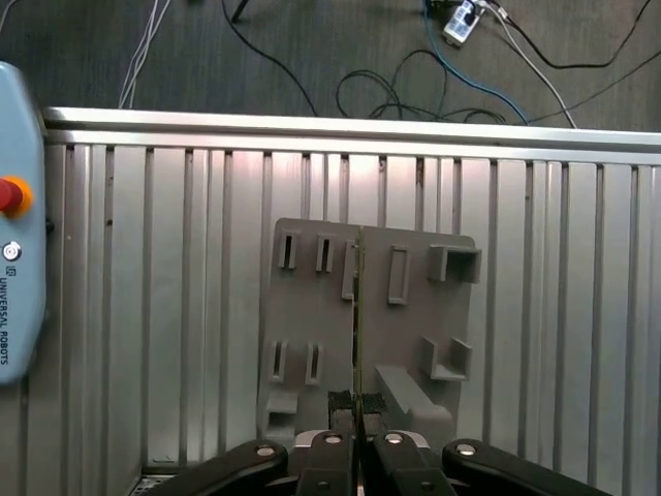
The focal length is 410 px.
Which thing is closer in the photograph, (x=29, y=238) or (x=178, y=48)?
(x=29, y=238)

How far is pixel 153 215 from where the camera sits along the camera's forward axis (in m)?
0.41

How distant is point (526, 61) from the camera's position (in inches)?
50.93

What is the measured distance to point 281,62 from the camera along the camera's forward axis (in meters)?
1.25

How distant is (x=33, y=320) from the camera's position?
372 millimetres

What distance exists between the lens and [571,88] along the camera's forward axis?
4.293ft

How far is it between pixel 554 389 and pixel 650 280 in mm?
158

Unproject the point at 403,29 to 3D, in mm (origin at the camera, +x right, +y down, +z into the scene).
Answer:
(232, -699, 1264)

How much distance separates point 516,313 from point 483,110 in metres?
1.04

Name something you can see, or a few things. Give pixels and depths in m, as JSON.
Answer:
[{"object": "desk", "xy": [156, 309], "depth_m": 0.412}, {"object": "holder plate", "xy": [310, 309], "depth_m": 0.414}]

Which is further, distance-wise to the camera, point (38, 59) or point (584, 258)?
point (38, 59)

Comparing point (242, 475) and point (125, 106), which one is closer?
point (242, 475)

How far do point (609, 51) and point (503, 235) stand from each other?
1.31 m

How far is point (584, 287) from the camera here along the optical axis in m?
0.43

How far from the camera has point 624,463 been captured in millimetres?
439

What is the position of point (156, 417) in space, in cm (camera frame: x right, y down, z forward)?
(-17.5, 16.7, 41.3)

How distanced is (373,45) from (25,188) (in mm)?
1145

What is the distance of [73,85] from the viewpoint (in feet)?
4.01
